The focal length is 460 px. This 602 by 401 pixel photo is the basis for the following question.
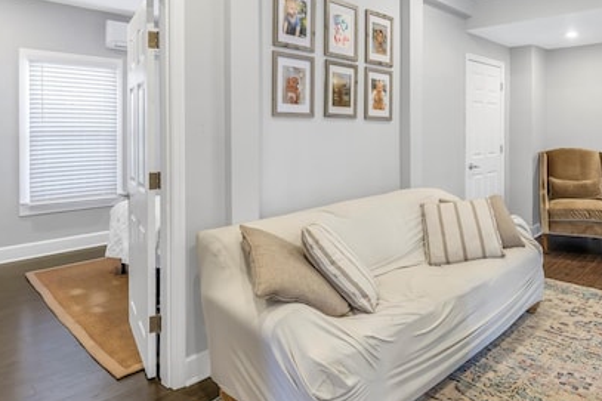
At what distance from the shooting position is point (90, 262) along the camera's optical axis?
4681 millimetres

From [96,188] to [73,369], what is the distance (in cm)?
299

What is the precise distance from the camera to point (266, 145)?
2754 millimetres

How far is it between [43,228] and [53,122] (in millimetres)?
1080

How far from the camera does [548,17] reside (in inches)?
140

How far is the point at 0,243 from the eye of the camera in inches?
190

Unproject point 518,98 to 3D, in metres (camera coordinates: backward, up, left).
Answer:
(-4.94, 1.19, -2.54)

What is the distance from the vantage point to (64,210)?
5141 millimetres

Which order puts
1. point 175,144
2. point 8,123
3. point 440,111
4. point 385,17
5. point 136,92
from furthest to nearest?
point 8,123 → point 440,111 → point 385,17 → point 136,92 → point 175,144

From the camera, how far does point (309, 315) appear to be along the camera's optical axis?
186 cm

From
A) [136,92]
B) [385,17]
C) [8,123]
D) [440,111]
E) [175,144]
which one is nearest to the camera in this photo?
[175,144]

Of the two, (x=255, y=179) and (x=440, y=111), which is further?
(x=440, y=111)

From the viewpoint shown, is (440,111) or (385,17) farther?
(440,111)

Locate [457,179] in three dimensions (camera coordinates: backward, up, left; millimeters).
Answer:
(-4290, 204, -1548)

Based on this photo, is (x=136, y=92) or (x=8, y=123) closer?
(x=136, y=92)

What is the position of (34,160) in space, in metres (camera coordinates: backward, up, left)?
(-4.94, 0.42, 2.58)

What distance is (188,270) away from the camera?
2.44 metres

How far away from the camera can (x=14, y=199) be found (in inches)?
192

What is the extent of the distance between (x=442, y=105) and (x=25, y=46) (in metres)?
4.05

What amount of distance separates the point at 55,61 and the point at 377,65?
11.3ft

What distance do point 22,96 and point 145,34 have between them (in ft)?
9.90

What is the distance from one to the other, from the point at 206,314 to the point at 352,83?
1.79 metres

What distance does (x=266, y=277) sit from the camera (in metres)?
1.93
